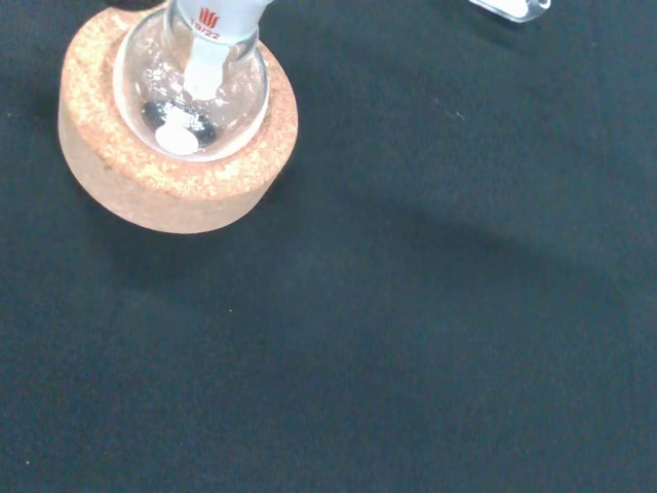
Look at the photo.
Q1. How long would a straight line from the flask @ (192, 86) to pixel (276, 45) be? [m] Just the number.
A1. 0.087

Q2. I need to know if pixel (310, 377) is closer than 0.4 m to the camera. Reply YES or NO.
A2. YES

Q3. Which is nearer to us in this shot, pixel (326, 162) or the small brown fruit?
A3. No small brown fruit in view

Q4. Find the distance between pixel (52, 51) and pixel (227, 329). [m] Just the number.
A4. 0.118

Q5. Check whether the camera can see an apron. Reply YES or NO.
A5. NO

